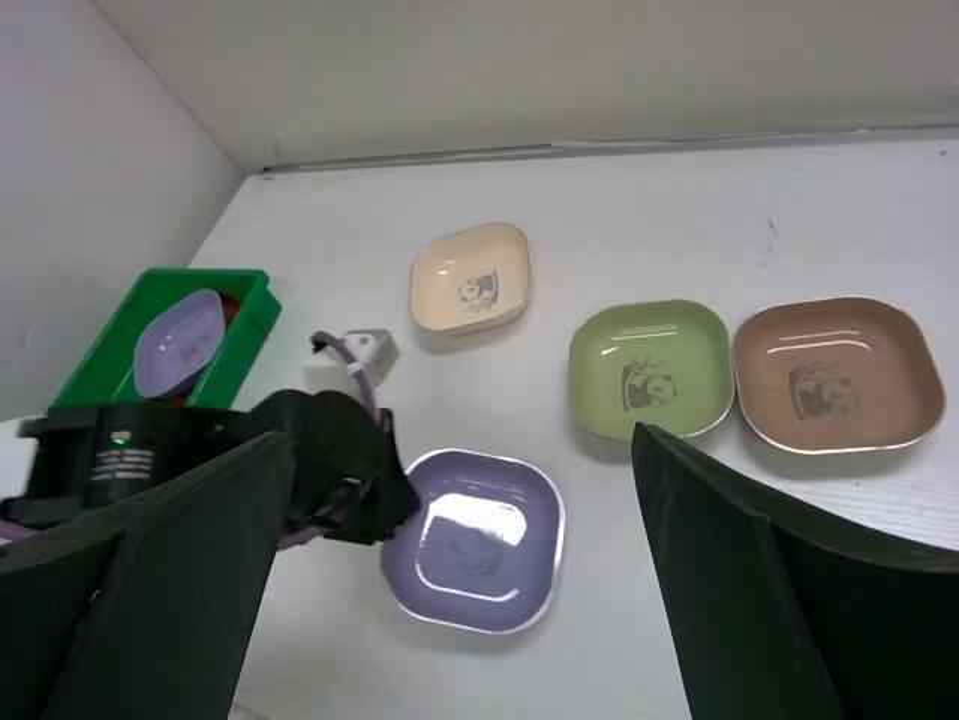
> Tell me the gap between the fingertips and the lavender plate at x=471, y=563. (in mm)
Approx. 393 mm
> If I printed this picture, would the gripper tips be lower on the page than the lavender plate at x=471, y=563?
No
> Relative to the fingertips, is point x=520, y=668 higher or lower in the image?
Lower
